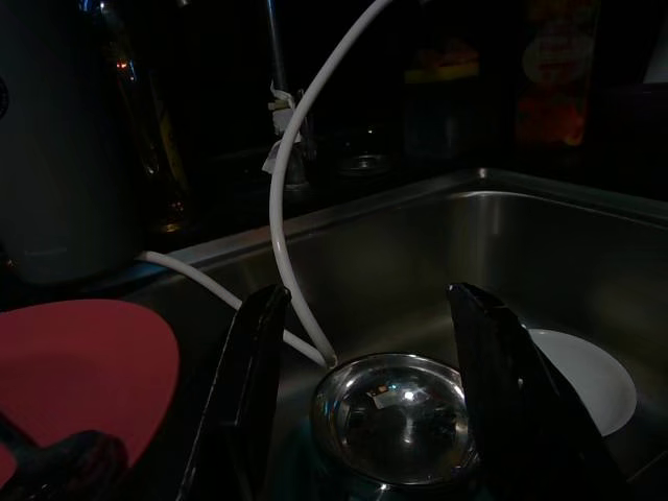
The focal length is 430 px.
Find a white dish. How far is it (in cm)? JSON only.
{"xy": [603, 385], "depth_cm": 41.8}
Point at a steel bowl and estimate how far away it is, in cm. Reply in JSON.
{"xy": [388, 411], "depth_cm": 39.7}
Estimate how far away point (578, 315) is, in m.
0.467
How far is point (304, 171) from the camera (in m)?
0.500
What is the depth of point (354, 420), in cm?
38.7
